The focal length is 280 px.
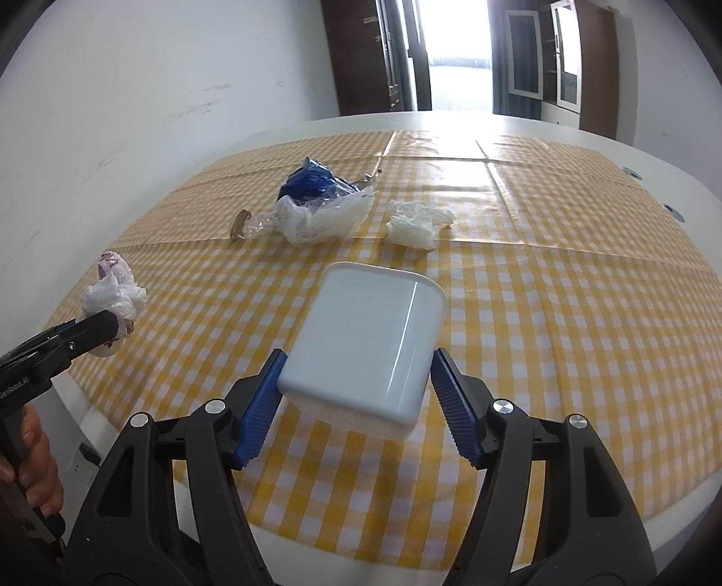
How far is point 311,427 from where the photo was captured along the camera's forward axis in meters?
0.154

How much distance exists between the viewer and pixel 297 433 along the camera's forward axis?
15.1 cm

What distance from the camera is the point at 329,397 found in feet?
0.287

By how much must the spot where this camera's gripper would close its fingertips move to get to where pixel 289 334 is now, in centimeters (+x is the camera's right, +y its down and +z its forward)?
(-5.6, 0.1, 7.9)

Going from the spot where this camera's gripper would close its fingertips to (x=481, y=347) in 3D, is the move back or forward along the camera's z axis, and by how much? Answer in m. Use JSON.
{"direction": "forward", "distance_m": 0.046}

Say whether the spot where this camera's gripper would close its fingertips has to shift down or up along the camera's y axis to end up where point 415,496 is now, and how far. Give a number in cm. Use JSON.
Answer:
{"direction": "down", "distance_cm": 7.6}

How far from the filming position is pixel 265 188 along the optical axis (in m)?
0.453

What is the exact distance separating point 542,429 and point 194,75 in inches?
48.91

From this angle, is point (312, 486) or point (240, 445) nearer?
point (240, 445)

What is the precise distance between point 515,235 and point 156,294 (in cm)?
42.4

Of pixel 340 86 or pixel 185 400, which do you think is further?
pixel 340 86

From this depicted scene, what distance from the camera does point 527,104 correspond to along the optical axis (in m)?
2.158

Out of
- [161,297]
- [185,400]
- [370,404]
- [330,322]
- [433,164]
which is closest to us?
[370,404]

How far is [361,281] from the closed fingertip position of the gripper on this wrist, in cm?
4.2

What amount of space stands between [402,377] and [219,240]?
33.6 cm

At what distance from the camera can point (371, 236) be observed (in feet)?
0.941

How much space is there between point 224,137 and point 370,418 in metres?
1.217

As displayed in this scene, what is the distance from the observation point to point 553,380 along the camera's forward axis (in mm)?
146

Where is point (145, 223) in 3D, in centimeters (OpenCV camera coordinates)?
(-49.7, -14.5, 48.8)

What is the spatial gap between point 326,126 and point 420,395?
3.129 ft

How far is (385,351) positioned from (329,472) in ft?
0.312

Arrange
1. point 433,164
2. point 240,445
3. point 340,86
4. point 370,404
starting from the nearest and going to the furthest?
point 240,445 < point 370,404 < point 433,164 < point 340,86

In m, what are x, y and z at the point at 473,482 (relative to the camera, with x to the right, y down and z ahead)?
(0.062, 0.107, 0.115)

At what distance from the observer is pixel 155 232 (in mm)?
425

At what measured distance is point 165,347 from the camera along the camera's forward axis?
213mm

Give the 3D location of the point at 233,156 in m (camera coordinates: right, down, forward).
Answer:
(-0.405, -0.417, 0.754)
